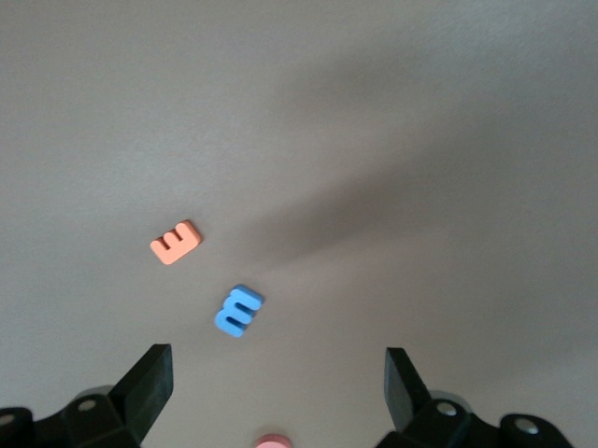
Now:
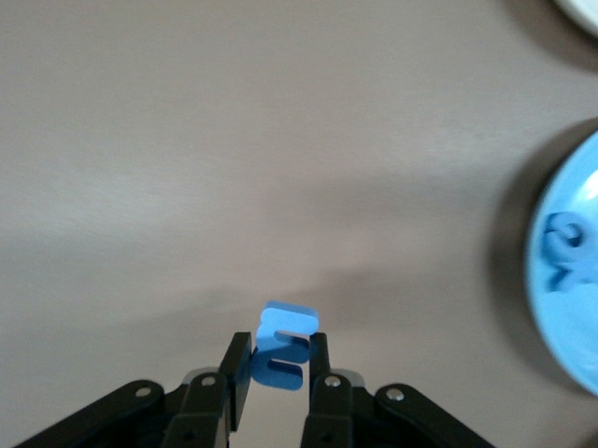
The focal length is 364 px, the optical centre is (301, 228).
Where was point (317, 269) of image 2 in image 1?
[573, 96]
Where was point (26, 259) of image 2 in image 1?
[291, 157]
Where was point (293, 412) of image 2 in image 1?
[558, 241]
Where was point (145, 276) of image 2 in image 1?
[404, 146]
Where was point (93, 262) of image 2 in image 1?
[353, 145]
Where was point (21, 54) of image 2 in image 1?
out of view
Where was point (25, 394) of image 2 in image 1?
[317, 278]
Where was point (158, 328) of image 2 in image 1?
[423, 193]
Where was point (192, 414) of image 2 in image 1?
on the gripper
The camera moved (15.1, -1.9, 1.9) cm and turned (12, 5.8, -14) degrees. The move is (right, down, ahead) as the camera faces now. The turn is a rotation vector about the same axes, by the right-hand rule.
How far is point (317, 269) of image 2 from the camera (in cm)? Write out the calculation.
Match in image 1: (573, 96)
Lens distortion: small
Without the rotation = (573, 96) rotated by (-12, -5.8, 14) degrees = (524, 240)
Shift in x = 524 − 317 = 207 px
Pixels from centre = 524 − 301 = 223 px
Depth = (focal length × move right − pixels from centre × move ahead) ÷ shift = (364 × 15.1 − 223 × 1.9) ÷ 207 = (5496.4 − 423.7) ÷ 207 = 5072.7 ÷ 207 = 24.5 cm
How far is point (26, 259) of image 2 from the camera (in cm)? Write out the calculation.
Match in image 1: (291, 157)
Lens distortion: small
Without the rotation = (291, 157) rotated by (-12, -5.8, 14) degrees = (263, 228)
Shift in x = 263 − 26 = 237 px
Pixels from centre = 263 − 301 = -38 px
Depth = (focal length × move right − pixels from centre × move ahead) ÷ shift = (364 × 15.1 − (-38) × 1.9) ÷ 237 = (5496.4 − (-72.2)) ÷ 237 = 5568.6 ÷ 237 = 23.5 cm
